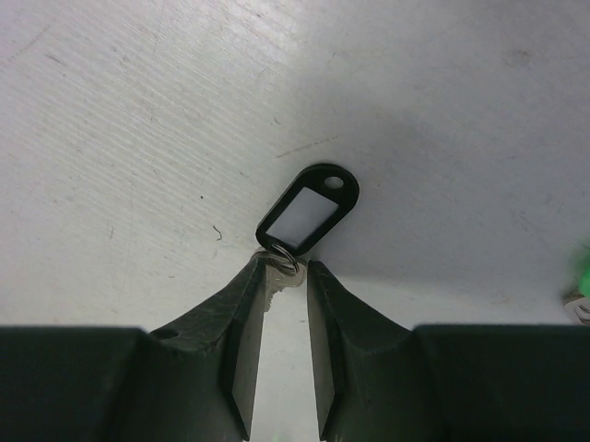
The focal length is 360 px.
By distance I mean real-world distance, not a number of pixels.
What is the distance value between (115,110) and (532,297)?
0.539 ft

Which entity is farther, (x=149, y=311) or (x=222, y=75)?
(x=149, y=311)

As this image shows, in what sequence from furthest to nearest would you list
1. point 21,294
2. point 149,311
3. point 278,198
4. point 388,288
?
point 21,294
point 149,311
point 388,288
point 278,198

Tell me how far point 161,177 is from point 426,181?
0.313ft

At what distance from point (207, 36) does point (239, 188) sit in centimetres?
5.2

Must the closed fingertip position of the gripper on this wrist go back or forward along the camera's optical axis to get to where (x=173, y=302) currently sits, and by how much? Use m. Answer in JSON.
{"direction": "forward", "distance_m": 0.060}

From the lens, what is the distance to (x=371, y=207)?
0.124m

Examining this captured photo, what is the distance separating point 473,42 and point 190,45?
0.072 metres

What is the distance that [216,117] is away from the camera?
0.373 feet

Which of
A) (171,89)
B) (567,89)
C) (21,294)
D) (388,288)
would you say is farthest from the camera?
(21,294)

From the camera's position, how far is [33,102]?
128 millimetres

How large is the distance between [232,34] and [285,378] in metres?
0.220

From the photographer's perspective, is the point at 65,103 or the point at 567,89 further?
the point at 65,103

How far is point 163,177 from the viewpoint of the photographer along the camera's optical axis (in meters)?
0.139

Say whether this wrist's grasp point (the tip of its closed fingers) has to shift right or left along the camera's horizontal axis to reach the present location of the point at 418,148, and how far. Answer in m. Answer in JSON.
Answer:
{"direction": "right", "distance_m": 0.039}

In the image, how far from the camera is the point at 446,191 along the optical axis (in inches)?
4.40

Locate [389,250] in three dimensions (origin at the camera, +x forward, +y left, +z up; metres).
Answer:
(0.136, -0.036, -0.012)

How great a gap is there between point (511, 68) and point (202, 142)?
0.297 feet

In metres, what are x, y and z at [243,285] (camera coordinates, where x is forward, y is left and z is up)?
(0.108, 0.015, -0.020)

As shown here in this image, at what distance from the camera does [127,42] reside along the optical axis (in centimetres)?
10.3

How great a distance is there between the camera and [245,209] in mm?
140

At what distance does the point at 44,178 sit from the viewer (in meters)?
0.158

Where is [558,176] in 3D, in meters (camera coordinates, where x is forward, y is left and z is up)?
(0.099, -0.073, 0.012)

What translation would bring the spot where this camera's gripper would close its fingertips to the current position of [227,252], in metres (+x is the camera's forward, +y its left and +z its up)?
(0.013, 0.026, 0.004)

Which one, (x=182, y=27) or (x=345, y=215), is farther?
(x=345, y=215)

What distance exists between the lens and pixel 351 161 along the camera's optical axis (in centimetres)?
11.3

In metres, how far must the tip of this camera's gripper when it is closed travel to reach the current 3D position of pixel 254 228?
0.020
